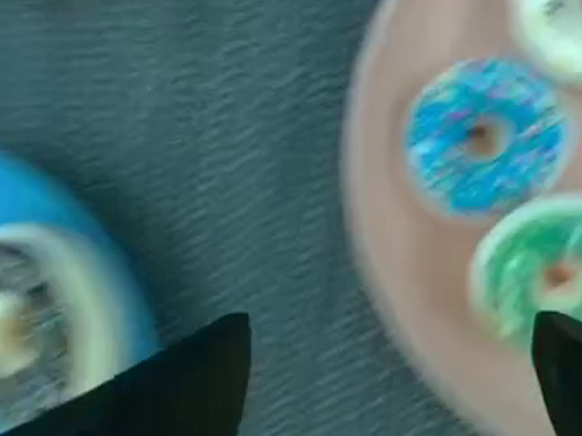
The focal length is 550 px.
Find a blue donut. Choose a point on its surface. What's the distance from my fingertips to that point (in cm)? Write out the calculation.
Where the fingertips would meet: pixel (397, 342), depth ~ 11.0 cm
Blue donut: pixel (488, 104), depth ~ 13.9 cm
Forward = object depth - fingertip depth = 13.9 - 11.0 = 2.9 cm
Right of the fingertips ~ 2.6 cm
Down from the fingertips ~ -5.6 cm
Straight-line distance = sqrt(forward**2 + right**2 + down**2) = sqrt(2.9**2 + 2.6**2 + (-5.6)**2) = 6.8 cm
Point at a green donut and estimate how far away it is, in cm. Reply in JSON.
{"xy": [564, 255], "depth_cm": 13.3}
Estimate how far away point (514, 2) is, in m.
0.14
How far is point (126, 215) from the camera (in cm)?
19.1
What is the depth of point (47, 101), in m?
0.20
